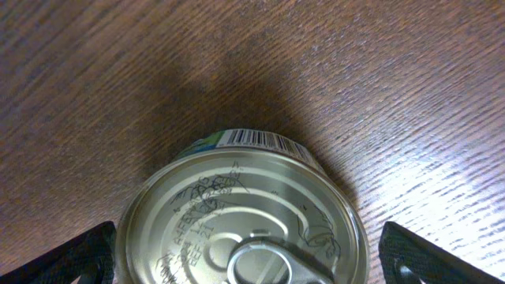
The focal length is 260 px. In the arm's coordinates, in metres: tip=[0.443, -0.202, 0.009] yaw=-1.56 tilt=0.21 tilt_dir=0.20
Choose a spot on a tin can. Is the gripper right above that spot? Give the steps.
Tin can: at (241, 217)
Spot straight below the gripper: (249, 235)
Offset right in the image: about -0.002 m
Offset up in the image: about 0.017 m
Image right, in the arm's axes = (cos(yaw), sin(yaw)) = (cos(-1.56), sin(-1.56)) = (0.011, -1.000)
Image up, in the arm's axes = (-sin(yaw), cos(yaw)) = (1.000, 0.011)
Move = offset right * image right + offset up * image up = -0.002 * (0.011, -1.000) + 0.017 * (1.000, 0.011) = (0.017, 0.002) m
Target = tip + move = (0.443, -0.202) + (0.017, 0.002) = (0.460, -0.200) m
Length of the move = sqrt(0.017^2 + 0.002^2) = 0.017 m
Lined up (within 0.02 m)? 0.017 < 0.02, so yes
